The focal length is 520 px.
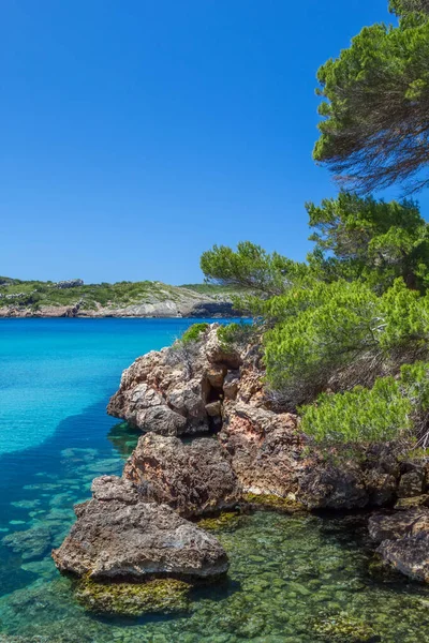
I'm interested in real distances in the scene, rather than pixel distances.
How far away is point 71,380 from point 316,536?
2597cm

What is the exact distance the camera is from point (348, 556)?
27.5ft

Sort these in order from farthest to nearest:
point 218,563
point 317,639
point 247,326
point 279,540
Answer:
point 247,326
point 279,540
point 218,563
point 317,639

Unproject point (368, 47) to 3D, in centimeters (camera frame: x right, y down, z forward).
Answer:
(297, -528, 1003)

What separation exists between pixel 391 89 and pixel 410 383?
244 inches

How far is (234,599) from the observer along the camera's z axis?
7.16 metres

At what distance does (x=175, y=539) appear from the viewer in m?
7.84

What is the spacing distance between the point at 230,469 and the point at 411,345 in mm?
4886

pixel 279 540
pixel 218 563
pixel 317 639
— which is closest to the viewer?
pixel 317 639

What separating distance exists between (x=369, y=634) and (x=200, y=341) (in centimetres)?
1488

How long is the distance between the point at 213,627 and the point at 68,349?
49369 millimetres

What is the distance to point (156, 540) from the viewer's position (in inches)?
309

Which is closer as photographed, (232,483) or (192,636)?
(192,636)

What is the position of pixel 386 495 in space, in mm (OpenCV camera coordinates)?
(3513, 3557, 10625)

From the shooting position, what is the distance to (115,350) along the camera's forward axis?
5375cm

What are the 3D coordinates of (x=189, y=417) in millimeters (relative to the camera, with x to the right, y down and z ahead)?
(-888, 3382, 18344)

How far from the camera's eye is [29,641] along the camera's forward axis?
628 cm

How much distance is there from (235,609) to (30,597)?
2939 mm

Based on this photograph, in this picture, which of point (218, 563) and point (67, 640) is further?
point (218, 563)

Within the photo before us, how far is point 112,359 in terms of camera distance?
4591cm

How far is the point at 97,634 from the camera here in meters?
6.36

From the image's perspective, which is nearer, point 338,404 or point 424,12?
point 338,404

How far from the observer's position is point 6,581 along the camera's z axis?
796cm
